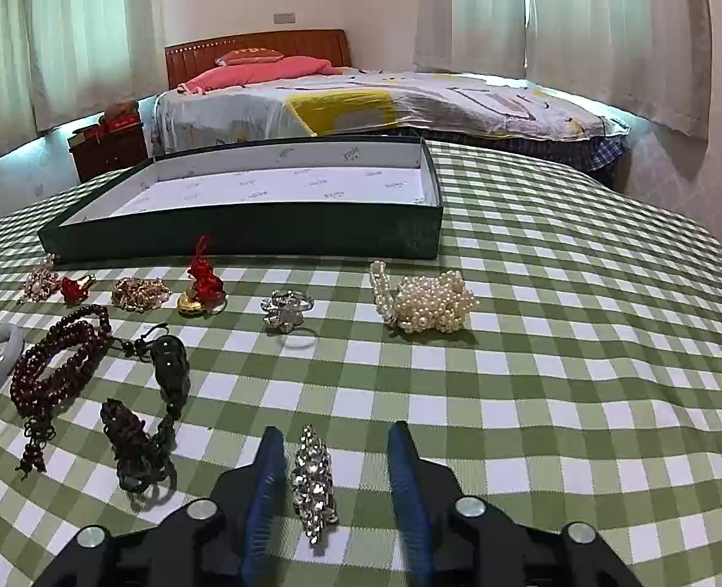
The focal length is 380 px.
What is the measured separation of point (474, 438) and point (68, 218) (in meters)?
0.377

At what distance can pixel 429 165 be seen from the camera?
306 millimetres

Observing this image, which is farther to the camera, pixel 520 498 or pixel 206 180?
pixel 206 180

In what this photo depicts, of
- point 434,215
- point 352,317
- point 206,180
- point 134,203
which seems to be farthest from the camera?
point 206,180

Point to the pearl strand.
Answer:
(425,303)

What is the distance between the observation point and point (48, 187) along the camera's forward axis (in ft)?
6.001

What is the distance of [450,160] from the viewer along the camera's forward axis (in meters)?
0.417

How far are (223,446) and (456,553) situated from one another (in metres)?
0.094

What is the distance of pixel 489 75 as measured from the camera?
1640mm

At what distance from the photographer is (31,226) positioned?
384 mm

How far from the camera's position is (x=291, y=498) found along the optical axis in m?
0.107

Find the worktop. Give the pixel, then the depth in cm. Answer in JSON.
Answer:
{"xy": [623, 353], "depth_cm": 16.1}

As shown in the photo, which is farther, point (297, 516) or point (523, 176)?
point (523, 176)

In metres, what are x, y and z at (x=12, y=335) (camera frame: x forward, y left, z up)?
(0.168, 0.227, -0.018)

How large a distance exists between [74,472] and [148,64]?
2621mm

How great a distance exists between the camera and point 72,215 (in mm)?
285

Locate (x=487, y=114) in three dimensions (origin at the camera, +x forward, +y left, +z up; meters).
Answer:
(0.844, -0.321, 0.458)

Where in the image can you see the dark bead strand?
[60,359]

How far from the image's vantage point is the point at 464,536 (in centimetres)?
6.5

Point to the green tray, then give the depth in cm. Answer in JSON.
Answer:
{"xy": [245, 229], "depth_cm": 23.0}

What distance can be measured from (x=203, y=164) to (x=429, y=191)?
0.280 metres
